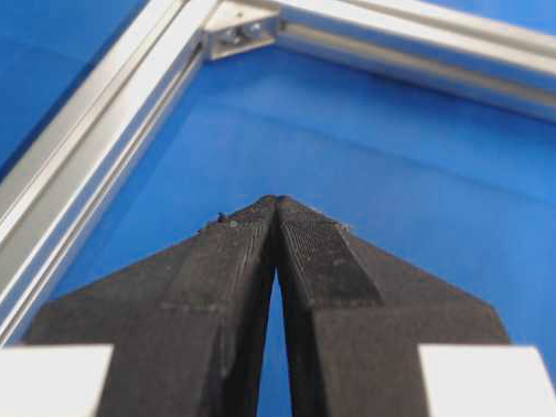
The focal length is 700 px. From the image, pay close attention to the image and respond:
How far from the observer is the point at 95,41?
360 millimetres

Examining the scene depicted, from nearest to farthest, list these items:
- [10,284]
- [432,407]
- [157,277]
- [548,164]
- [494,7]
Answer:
1. [432,407]
2. [157,277]
3. [10,284]
4. [548,164]
5. [494,7]

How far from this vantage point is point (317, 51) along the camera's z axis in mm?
358

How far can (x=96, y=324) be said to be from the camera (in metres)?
0.072

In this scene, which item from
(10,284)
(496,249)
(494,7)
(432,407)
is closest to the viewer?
(432,407)

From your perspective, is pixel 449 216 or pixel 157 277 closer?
pixel 157 277

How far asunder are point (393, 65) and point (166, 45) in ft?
0.366

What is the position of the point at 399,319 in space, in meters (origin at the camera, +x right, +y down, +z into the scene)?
(0.013, 0.011, 0.073)

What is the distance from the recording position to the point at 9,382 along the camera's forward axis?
64 mm

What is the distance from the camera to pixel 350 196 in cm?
30.2

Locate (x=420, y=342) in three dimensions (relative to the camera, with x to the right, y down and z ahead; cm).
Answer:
(1.4, 1.3, 7.0)

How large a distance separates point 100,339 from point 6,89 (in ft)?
0.965

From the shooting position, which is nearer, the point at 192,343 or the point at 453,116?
the point at 192,343

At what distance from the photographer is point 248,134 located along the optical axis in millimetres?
323

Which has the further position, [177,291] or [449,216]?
[449,216]

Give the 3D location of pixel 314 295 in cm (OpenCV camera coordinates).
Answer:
(0.4, 1.0, 8.2)

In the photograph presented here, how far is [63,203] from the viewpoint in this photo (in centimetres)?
26.2

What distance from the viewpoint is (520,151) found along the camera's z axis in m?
0.327

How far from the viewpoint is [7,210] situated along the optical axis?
257mm

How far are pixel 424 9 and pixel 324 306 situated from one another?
29.5 cm

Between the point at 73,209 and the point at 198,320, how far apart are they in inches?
8.02

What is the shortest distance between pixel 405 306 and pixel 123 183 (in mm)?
237

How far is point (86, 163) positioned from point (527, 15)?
0.268m
